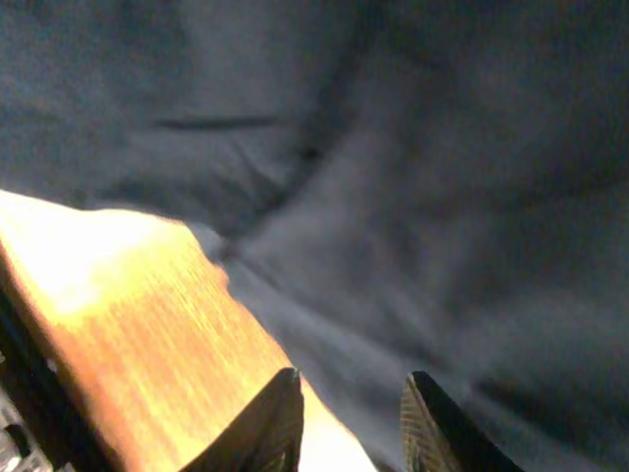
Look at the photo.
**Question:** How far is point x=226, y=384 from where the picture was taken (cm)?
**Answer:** 21.5cm

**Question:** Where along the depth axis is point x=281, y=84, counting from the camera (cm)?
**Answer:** 16.0cm

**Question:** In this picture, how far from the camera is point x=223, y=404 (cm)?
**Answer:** 22.0cm

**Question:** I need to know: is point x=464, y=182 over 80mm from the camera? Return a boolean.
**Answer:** true

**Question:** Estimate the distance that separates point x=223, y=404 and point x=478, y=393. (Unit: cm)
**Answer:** 13.0cm

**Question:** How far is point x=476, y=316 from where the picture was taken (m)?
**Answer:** 0.143m

